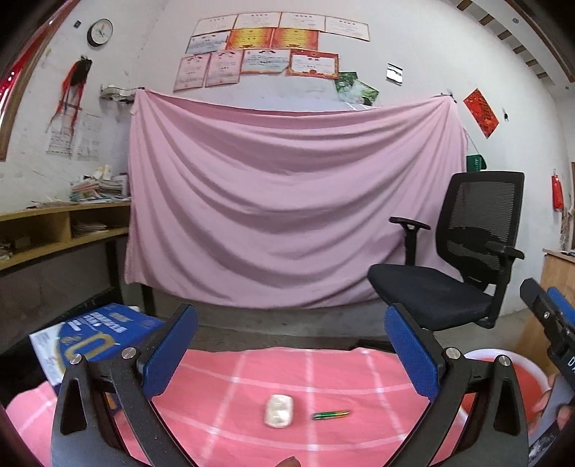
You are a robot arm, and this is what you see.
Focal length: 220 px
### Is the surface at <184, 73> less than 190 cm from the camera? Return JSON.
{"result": true}

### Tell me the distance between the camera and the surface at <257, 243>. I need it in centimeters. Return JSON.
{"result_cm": 100.7}

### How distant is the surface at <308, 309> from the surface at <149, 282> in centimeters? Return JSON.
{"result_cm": 87.2}

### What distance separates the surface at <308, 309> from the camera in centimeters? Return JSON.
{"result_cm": 115.2}

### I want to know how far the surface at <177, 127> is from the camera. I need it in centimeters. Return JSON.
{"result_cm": 90.3}

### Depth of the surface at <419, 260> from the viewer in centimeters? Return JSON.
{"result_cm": 101.2}

